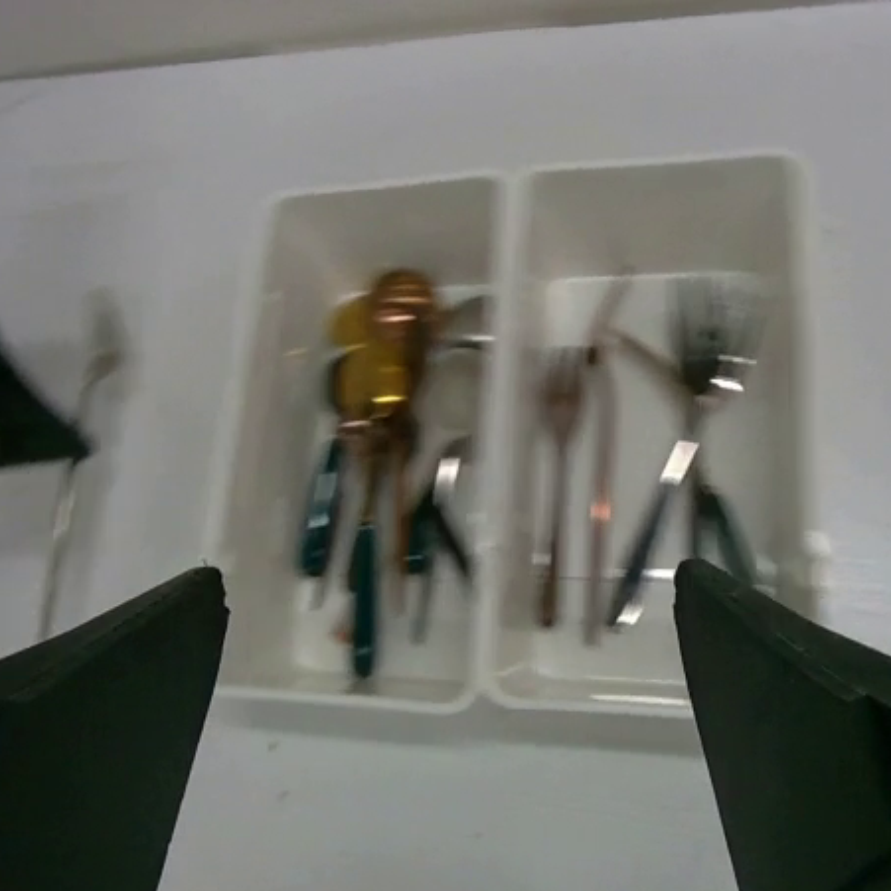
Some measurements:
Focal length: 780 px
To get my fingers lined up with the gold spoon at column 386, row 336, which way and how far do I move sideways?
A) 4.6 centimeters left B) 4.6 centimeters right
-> A
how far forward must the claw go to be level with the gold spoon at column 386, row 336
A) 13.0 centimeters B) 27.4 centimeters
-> B
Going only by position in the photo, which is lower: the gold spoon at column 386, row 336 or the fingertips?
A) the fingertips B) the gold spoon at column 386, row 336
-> A
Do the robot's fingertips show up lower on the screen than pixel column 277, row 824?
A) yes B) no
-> B
